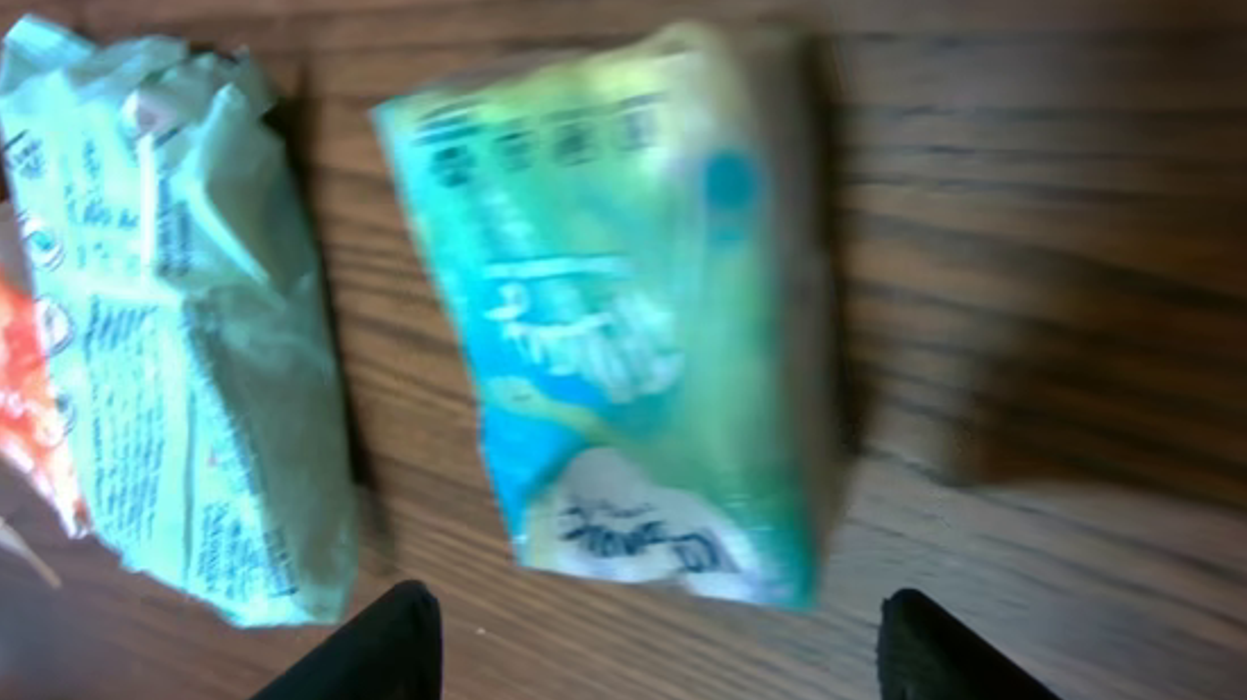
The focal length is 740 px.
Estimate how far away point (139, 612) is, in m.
0.28
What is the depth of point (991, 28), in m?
0.09
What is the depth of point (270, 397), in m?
0.14
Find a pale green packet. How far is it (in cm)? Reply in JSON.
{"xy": [164, 225], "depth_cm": 12.7}
